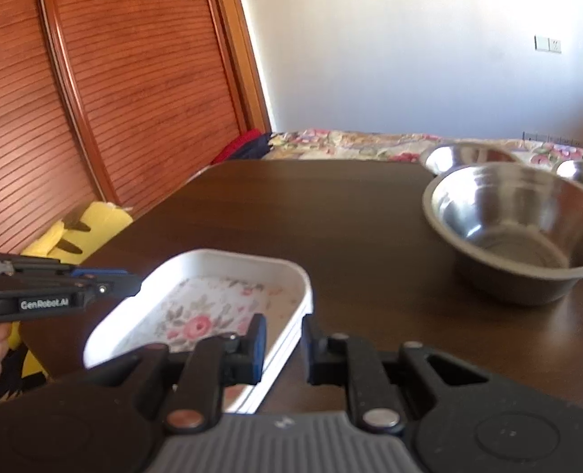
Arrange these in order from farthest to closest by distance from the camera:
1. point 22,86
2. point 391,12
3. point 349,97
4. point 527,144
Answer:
point 349,97 > point 391,12 > point 527,144 > point 22,86

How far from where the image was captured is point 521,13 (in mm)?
1216

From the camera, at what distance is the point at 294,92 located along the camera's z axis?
7.333ft

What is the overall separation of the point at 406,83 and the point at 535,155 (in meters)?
1.094

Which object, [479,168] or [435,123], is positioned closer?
[479,168]

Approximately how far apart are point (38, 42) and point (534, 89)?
2301 millimetres

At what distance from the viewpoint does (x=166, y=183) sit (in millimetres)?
1090

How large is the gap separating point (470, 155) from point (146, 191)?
3.144 ft

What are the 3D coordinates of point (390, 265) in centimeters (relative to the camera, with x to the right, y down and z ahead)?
(8.8, 2.5, 28.7)

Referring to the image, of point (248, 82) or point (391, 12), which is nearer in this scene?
point (391, 12)

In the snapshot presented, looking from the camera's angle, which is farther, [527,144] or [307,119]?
[307,119]

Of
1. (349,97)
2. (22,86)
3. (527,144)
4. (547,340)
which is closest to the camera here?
(547,340)

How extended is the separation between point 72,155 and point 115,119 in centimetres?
17.1

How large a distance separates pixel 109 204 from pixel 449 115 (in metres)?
1.906

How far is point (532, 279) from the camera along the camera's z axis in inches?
6.77

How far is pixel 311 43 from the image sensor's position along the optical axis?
196.6 cm

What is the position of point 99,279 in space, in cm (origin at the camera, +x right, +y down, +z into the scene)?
(-14.4, 3.2, 22.0)

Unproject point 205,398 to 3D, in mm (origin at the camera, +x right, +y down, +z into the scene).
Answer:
(-18, 33, 62)

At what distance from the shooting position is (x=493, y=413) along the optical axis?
5.1 centimetres

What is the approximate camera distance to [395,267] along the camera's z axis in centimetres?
28.4

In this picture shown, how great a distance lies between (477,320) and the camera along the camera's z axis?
0.703ft

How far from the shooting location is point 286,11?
6.234 ft

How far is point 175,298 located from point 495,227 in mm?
313
